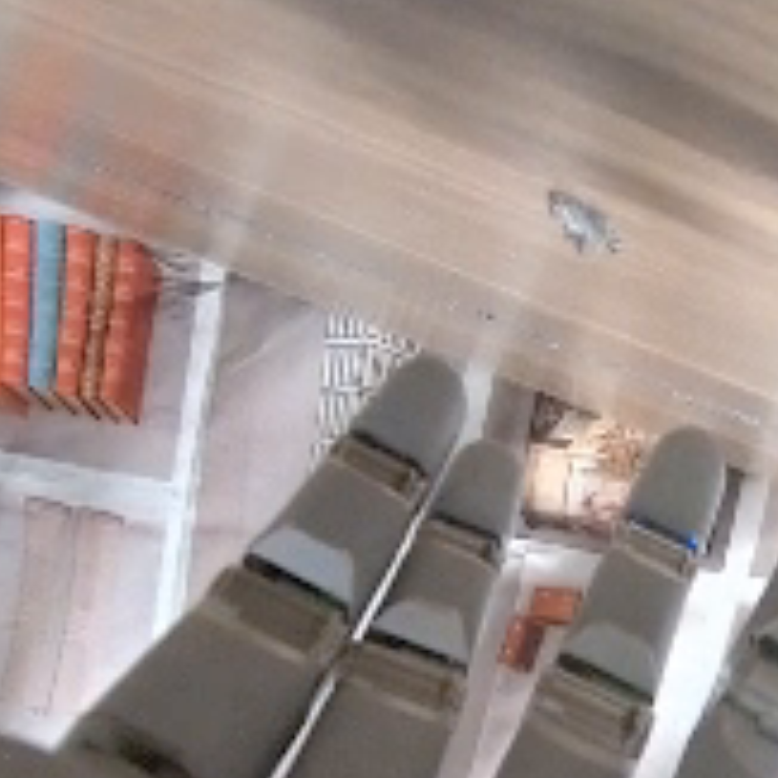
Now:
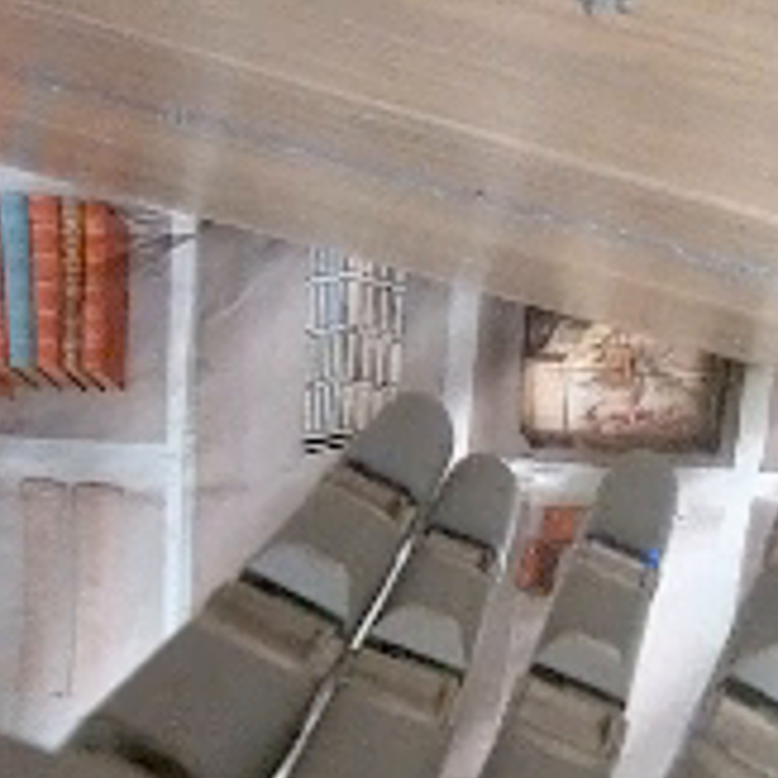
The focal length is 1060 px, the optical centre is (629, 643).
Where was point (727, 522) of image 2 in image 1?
[713, 620]
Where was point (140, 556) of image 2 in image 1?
[133, 585]
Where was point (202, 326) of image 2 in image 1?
[220, 372]
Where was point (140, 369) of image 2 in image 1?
[155, 405]
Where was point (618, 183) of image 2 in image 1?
[616, 341]
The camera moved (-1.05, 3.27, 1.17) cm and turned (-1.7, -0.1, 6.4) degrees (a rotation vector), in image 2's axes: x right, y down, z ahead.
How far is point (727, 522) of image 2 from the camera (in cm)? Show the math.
Match in image 1: (713, 620)
Lens distortion: small, but non-square pixels can throw off triangulation
Depth by eye ~ 68.8 cm
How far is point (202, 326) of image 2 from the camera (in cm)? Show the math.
Match in image 1: (220, 372)
Lens distortion: small, but non-square pixels can throw off triangulation
Depth by eye ~ 67.2 cm
